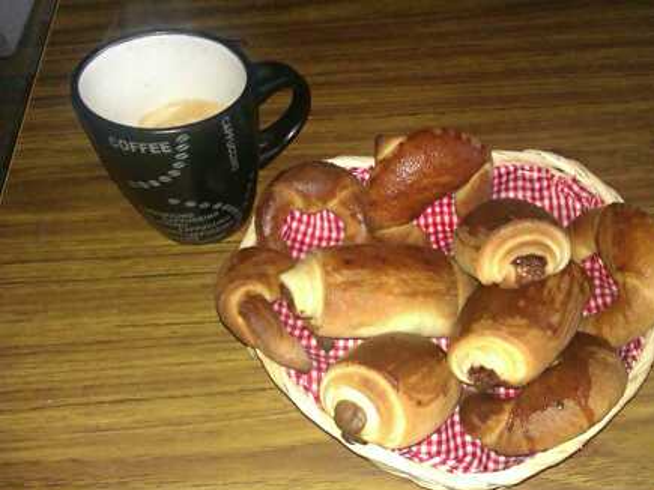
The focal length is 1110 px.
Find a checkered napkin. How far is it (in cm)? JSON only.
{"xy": [439, 236], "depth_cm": 66.8}
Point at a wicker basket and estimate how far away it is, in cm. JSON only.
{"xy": [472, 478], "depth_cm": 54.6}
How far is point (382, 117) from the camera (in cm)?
77.6
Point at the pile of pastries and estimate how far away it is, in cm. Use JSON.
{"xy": [450, 296], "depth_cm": 58.7}
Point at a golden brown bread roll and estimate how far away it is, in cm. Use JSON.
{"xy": [378, 290], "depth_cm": 56.8}
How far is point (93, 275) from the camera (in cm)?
67.5
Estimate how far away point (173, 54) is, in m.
0.659
